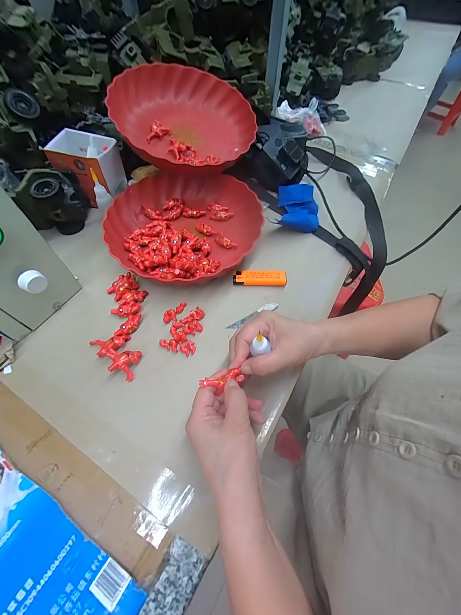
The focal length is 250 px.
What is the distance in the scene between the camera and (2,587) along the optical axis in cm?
21.2

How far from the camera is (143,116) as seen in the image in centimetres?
46.3

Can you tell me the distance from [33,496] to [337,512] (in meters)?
0.284

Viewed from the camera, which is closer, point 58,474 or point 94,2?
point 58,474

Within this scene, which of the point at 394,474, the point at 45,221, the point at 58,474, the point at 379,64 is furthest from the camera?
the point at 379,64

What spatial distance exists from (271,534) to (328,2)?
147.6 centimetres

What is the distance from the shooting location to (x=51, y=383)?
0.985 feet

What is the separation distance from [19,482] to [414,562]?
0.333 meters

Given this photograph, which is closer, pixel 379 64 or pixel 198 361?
pixel 198 361

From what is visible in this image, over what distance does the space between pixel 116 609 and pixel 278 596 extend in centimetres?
13.6

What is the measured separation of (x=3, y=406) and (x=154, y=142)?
18.09 inches

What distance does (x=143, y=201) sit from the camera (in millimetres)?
468

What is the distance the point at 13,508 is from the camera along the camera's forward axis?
0.777ft

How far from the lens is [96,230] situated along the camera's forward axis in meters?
0.448

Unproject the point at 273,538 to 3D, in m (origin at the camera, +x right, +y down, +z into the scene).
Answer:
(0.036, 0.192, 0.207)

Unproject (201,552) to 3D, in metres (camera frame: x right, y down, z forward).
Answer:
(-0.027, 0.229, 0.233)

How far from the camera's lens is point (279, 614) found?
0.173 metres

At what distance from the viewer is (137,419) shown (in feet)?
0.923

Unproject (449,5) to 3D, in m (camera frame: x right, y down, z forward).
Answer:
(1.287, -1.772, 1.465)

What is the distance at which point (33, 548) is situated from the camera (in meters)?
0.223

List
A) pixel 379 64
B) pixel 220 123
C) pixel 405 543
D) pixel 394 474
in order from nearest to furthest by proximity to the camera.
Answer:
pixel 405 543, pixel 394 474, pixel 220 123, pixel 379 64

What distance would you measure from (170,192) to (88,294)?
0.234 metres

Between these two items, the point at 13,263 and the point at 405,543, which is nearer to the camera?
the point at 405,543
